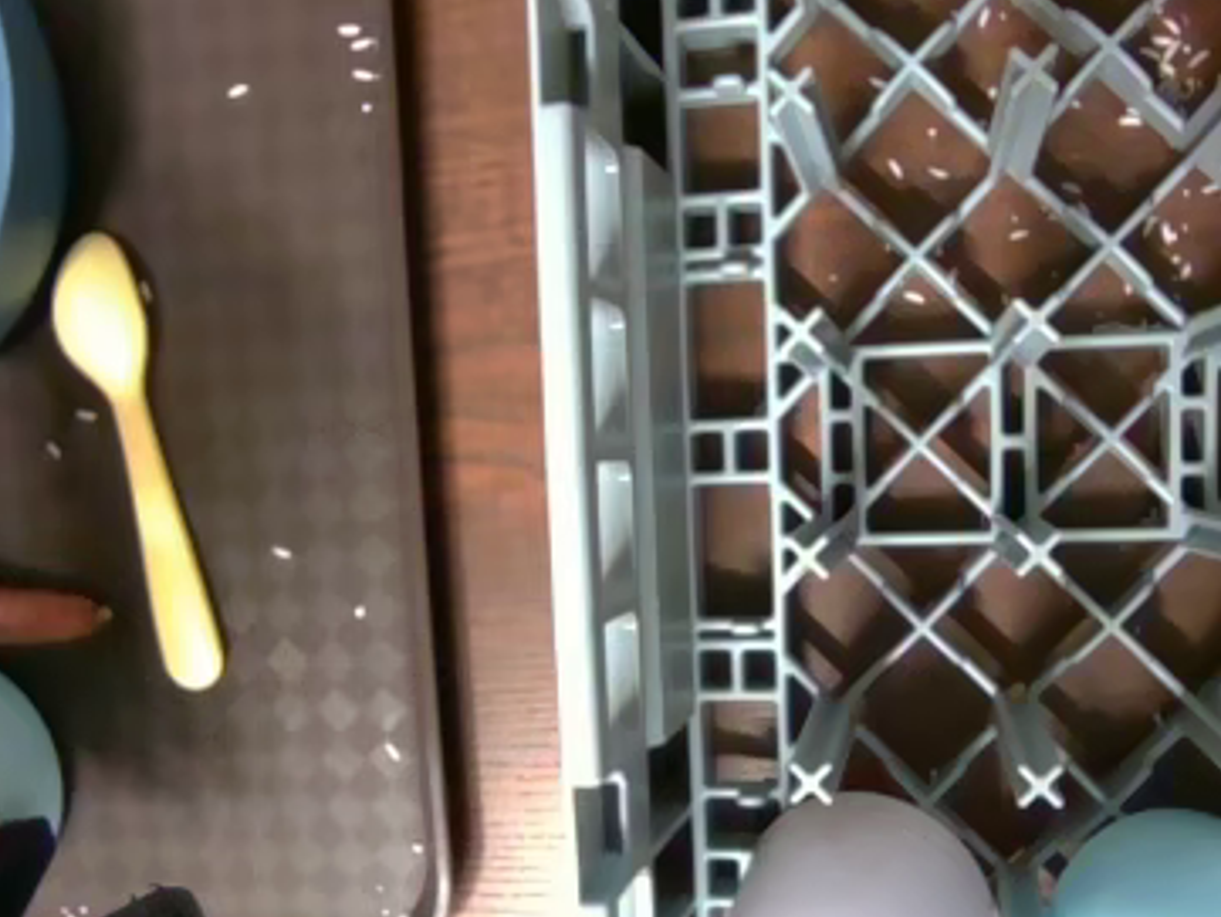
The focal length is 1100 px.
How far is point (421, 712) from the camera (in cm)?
37.3
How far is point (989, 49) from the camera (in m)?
0.316
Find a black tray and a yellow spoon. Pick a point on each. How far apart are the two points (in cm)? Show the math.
Black tray: pixel (255, 786), depth ≈ 39.0 cm
Yellow spoon: pixel (99, 312), depth ≈ 37.1 cm
Gap in the image plane ≈ 17.1 cm
Depth gap = 39.0 − 37.1 = 1.9 cm
Total distance = √(gap in the image plane² + depth gap²) = √(17.1² + 1.9²) = 17.2 cm
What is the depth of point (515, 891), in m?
0.379
